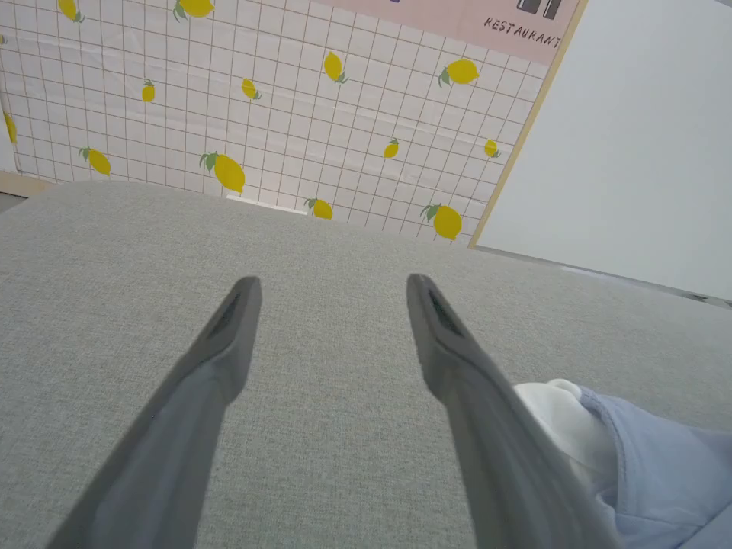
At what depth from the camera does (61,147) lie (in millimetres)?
847

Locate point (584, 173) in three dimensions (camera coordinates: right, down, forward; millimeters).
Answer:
(637, -298, 1150)

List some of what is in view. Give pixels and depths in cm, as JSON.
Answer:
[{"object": "garment", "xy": [671, 473], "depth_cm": 23.3}]

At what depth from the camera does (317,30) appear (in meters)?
0.758

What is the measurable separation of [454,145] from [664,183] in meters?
0.734

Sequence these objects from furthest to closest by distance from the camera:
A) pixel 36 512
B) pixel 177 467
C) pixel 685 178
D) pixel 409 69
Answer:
1. pixel 685 178
2. pixel 409 69
3. pixel 36 512
4. pixel 177 467

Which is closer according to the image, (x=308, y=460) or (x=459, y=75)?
(x=308, y=460)

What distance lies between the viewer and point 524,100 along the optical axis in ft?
2.873

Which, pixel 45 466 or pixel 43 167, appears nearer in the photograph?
pixel 45 466

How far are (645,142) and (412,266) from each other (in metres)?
1.081

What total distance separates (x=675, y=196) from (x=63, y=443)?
5.082ft

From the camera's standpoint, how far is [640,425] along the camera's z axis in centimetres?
25.0

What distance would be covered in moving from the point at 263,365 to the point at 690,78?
52.80 inches

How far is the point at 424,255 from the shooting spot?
448 mm

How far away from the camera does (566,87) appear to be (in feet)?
3.309

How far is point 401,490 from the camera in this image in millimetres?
205

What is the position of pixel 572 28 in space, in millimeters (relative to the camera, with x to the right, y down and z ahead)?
(436, -521, 805)

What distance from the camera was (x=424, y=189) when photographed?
0.974 meters
